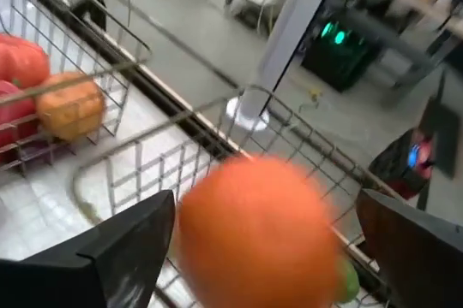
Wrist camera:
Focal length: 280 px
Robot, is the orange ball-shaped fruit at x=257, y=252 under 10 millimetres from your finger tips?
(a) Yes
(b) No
b
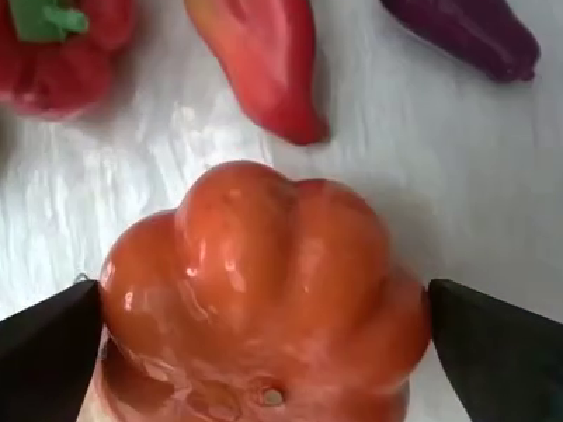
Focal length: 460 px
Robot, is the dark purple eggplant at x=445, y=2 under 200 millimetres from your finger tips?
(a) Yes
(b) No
a
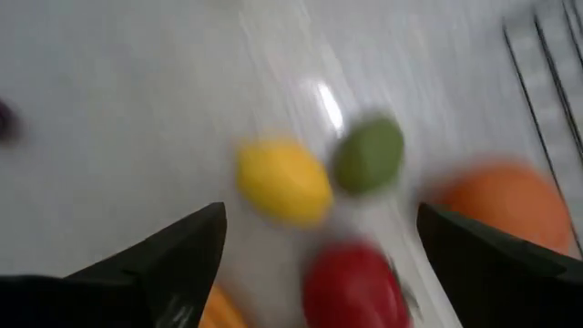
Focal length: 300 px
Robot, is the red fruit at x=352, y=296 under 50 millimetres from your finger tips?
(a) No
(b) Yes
a
